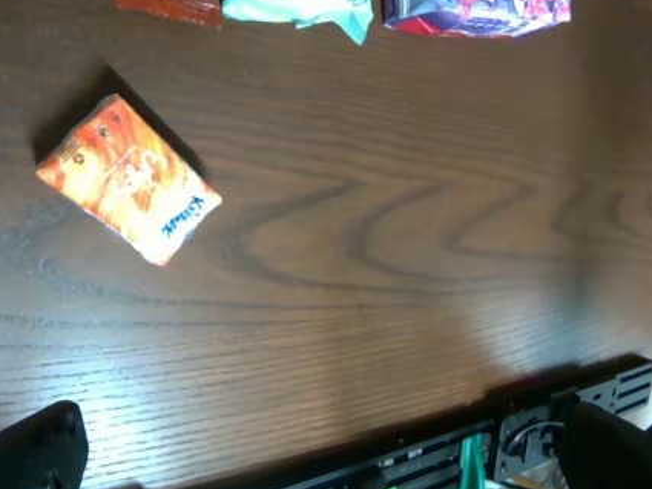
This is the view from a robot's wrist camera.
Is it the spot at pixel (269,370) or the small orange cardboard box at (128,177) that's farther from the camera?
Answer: the spot at pixel (269,370)
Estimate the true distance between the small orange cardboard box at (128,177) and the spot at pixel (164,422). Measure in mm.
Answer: about 155 mm
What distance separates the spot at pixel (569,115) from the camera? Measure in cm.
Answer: about 47 cm
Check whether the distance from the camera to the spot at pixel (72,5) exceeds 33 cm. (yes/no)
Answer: no
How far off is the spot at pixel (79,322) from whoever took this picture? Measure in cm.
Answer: about 27 cm
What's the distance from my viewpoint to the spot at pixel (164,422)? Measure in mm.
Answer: about 301 mm
